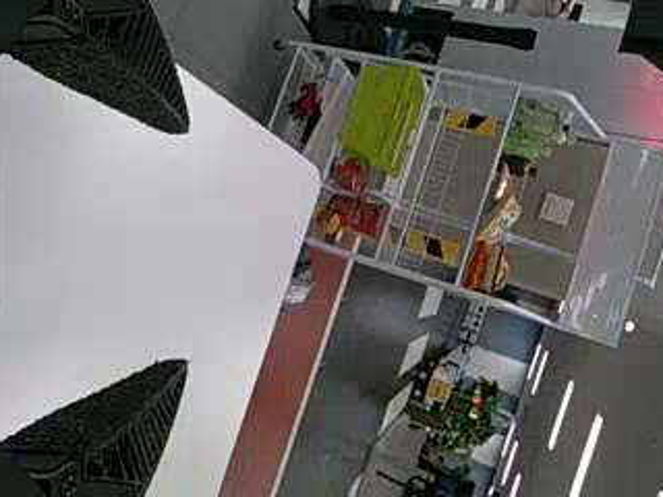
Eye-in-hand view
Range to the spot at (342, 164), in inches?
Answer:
About 62.3 inches.
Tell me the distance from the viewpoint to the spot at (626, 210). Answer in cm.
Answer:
Close to 149.0 centimeters.
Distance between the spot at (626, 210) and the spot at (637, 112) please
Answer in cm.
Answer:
Estimated: 71.3 centimeters.
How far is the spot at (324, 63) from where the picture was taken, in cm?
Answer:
It's 188.9 centimeters away.
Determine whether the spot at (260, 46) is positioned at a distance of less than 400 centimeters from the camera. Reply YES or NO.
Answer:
YES
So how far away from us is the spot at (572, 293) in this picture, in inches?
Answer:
Looks like 58.2 inches.
